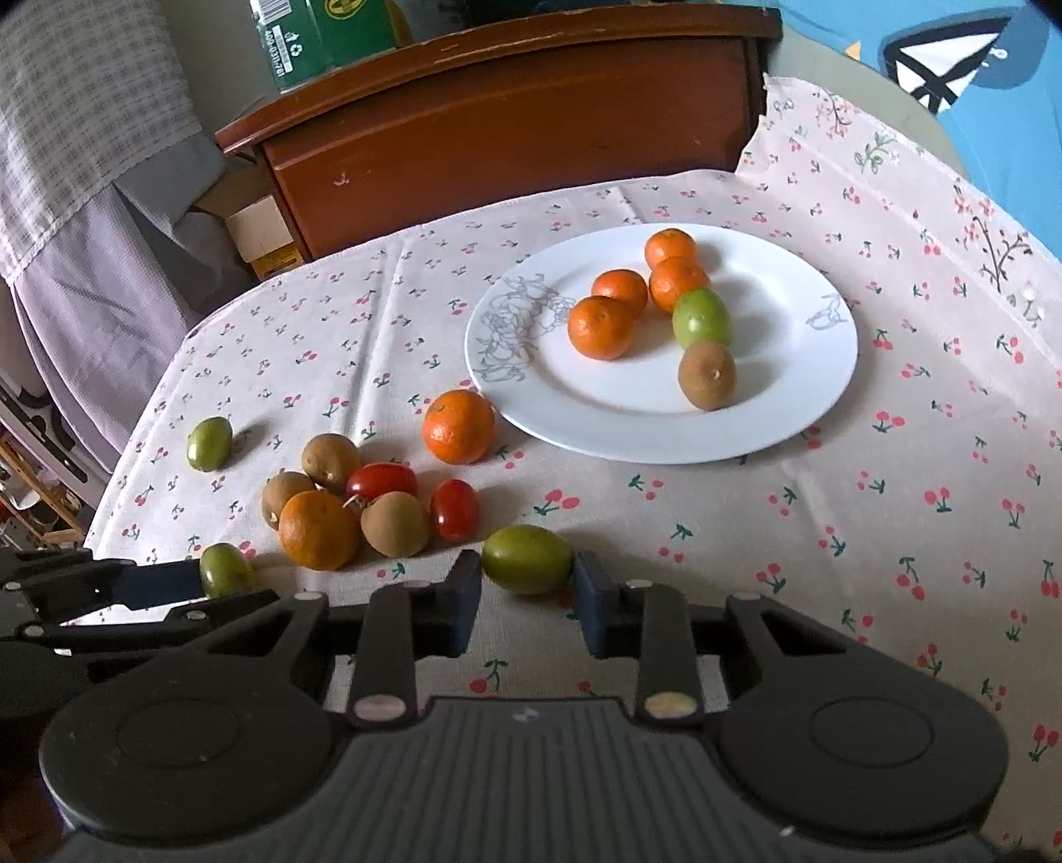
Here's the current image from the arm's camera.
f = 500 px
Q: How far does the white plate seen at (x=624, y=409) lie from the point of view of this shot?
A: 21.1 cm
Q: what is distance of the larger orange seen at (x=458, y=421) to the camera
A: 20.4 cm
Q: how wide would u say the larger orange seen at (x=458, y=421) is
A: 3.2 cm
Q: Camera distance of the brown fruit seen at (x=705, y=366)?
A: 18.9 cm
